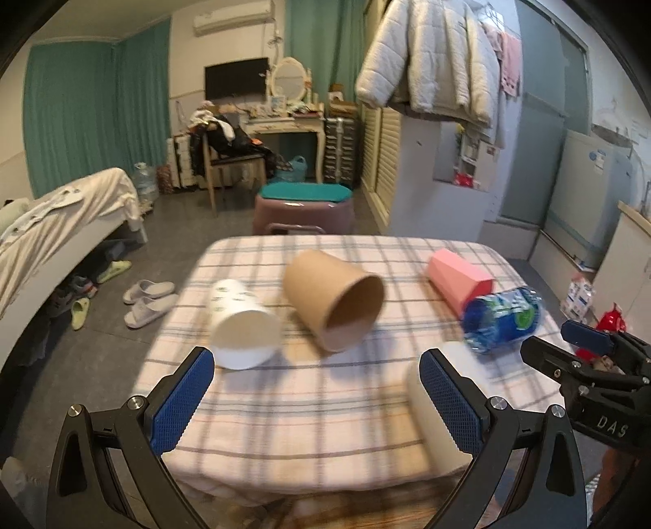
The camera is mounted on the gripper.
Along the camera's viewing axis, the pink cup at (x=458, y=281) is 11 in out.
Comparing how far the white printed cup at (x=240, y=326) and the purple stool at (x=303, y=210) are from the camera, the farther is the purple stool.
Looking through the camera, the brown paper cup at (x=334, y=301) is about 8 in away.
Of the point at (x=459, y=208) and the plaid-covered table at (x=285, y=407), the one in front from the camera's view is the plaid-covered table at (x=285, y=407).
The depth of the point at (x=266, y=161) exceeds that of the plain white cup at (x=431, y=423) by 57 in.
